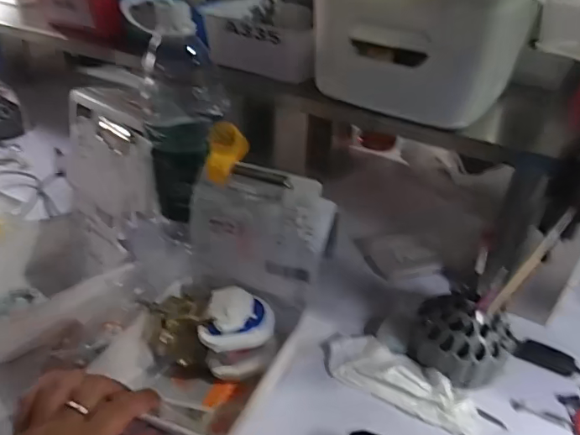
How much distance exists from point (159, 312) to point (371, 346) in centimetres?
23.3

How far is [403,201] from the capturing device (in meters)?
0.750

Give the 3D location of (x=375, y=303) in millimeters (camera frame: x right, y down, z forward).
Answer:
(108, 108, 589)

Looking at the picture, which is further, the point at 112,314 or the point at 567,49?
the point at 567,49

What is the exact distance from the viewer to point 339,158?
858mm

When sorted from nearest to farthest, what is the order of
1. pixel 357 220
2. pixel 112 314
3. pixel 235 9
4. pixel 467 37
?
pixel 467 37 → pixel 112 314 → pixel 235 9 → pixel 357 220

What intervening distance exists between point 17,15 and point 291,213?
2.155ft

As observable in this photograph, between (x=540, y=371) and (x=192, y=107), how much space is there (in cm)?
47.9

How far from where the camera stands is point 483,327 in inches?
18.86

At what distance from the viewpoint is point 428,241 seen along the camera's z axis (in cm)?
67.1

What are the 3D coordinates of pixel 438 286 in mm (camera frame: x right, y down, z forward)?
(201, 94, 632)

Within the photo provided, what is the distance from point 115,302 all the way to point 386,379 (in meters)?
0.306

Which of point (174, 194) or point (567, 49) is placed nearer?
point (174, 194)

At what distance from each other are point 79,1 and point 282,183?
0.429 metres

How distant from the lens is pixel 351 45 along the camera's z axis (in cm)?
47.5

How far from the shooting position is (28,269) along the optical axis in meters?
0.605

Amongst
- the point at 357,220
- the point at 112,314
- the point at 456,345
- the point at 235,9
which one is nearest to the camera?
the point at 456,345

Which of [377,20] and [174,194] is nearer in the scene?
[377,20]

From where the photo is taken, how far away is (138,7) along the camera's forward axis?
0.496 m

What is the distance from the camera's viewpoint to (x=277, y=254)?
480 mm

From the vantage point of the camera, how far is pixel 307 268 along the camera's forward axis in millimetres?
470

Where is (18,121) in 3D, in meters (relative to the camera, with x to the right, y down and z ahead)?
(-0.511, -0.181, 0.914)

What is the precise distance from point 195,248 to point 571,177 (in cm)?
37.4
